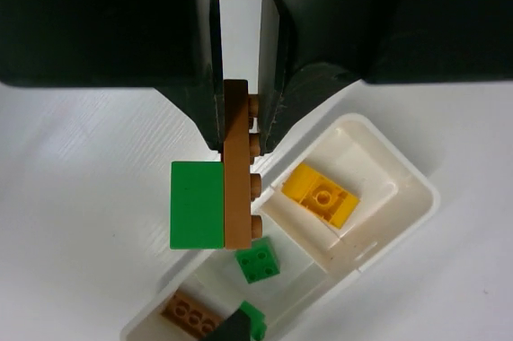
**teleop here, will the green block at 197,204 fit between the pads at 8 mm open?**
No.

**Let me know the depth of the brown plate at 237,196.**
About 123 mm.

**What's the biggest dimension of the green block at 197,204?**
Roughly 30 mm at its longest.

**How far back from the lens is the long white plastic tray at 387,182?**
Around 304 mm.

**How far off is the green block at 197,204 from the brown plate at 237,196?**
Around 14 mm, point to point.

